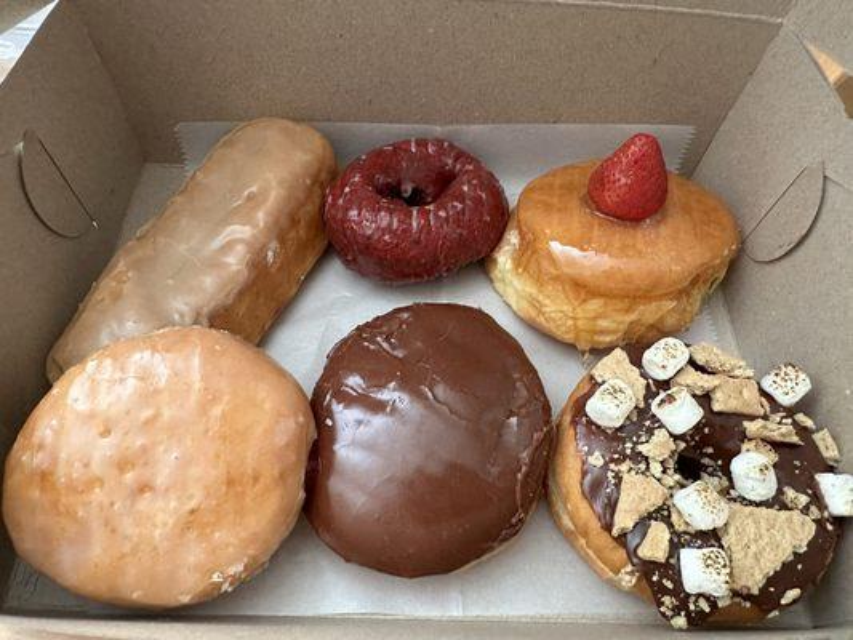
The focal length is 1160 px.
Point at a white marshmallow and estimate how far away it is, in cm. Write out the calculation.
Position in the image: (701, 506)
Edge pixels: (679, 490), (724, 522)
Apparent span = sqrt((724 - 679)^2 + (522 - 490)^2) = 55 px
Real span ≈ 1.9 cm
Depth = focal length * real span / apparent span = 1160 * 1.9 / 55 = 40.1 cm
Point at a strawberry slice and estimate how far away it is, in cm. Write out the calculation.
Position in the image: (631, 180)
Edge pixels: (607, 215), (656, 140)
Apparent span = sqrt((656 - 607)^2 + (215 - 140)^2) = 90 px
Real span ≈ 3.5 cm
Depth = focal length * real span / apparent span = 1160 * 3.5 / 90 = 45.1 cm
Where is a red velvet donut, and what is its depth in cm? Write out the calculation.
Position in the image: (415, 212)
Edge pixels: (325, 221), (506, 202)
Apparent span = sqrt((506 - 325)^2 + (221 - 202)^2) = 182 px
Real span ≈ 7.5 cm
Depth = focal length * real span / apparent span = 1160 * 7.5 / 182 = 47.8 cm
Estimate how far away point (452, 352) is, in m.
0.434
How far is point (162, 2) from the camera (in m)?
0.467
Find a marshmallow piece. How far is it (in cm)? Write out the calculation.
Position in the image: (752, 476)
Edge pixels: (738, 453), (768, 498)
Apparent span = sqrt((768 - 738)^2 + (498 - 453)^2) = 54 px
Real span ≈ 1.9 cm
Depth = focal length * real span / apparent span = 1160 * 1.9 / 54 = 40.8 cm
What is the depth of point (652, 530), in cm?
40.2
